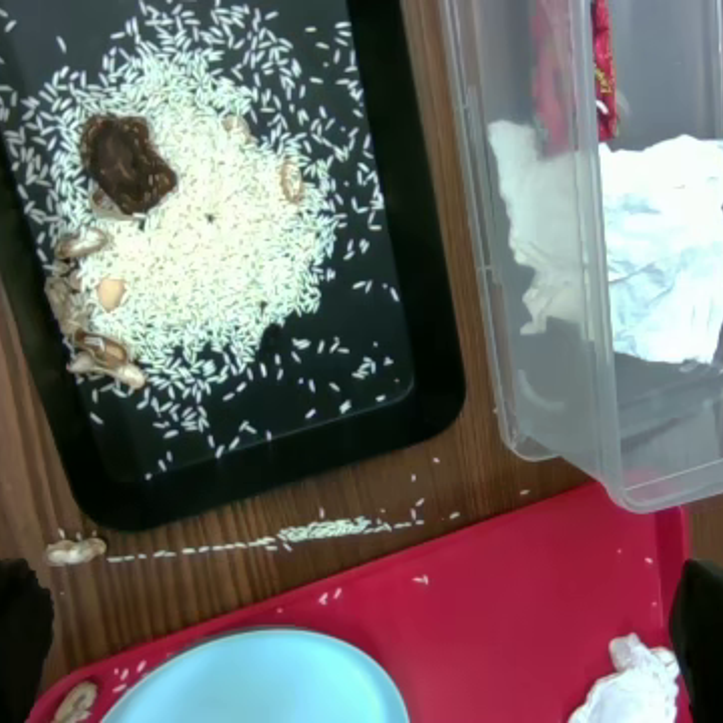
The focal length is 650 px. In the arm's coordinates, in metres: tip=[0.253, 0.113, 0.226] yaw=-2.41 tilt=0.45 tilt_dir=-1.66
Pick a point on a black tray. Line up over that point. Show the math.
Black tray: pixel (392, 322)
Spot straight below the gripper: (197, 358)
Gap right in the image ≈ 0.102 m
Gap up in the image ≈ 0.015 m
Image right, in the arm's axes = (cos(yaw), sin(yaw)) = (cos(-2.41), sin(-2.41)) = (-0.744, -0.668)
Image up, in the arm's axes = (-sin(yaw), cos(yaw)) = (0.668, -0.744)
Move = gap right × image right + gap up × image up = 0.102 × (-0.744, -0.668) + 0.015 × (0.668, -0.744) = (-0.066, -0.079) m
Goal = tip + move = (0.253, 0.113) + (-0.066, -0.079) = (0.187, 0.034) m
Distance to move = √((-0.066)² + (-0.079)²) = 0.103 m
Lined up to begin with (within 0.02 m)? 0.103 ≥ 0.02, so no
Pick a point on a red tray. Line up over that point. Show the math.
Red tray: pixel (553, 579)
Spot straight below the gripper: (197, 358)
Gap right in the image ≈ 0.215 m
Gap up in the image ≈ -0.151 m
Image right, in the arm's axes = (cos(yaw), sin(yaw)) = (cos(-2.41), sin(-2.41)) = (-0.744, -0.668)
Image up, in the arm's axes = (-sin(yaw), cos(yaw)) = (0.668, -0.744)
Move = gap right × image right + gap up × image up = 0.215 × (-0.744, -0.668) + (-0.151) × (0.668, -0.744) = (-0.261, -0.031) m
Goal = tip + move = (0.253, 0.113) + (-0.261, -0.031) = (-0.008, 0.082) m
Distance to move = √((-0.261)² + (-0.031)²) = 0.263 m
Lined up to begin with (within 0.02 m)? 0.263 ≥ 0.02, so no
